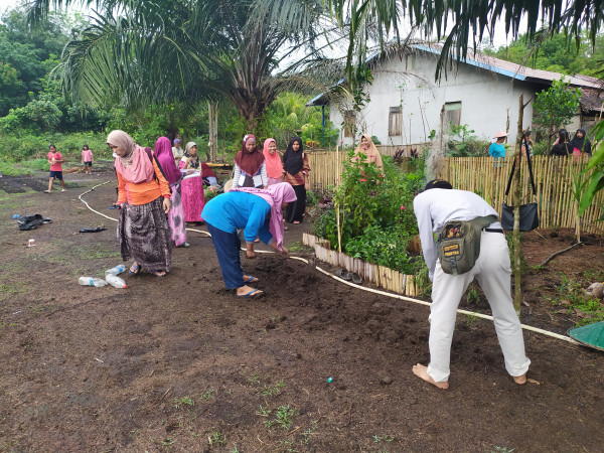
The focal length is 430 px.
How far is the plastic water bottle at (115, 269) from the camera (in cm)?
522.9
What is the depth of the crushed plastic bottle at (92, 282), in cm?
490.2
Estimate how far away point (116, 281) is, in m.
4.887
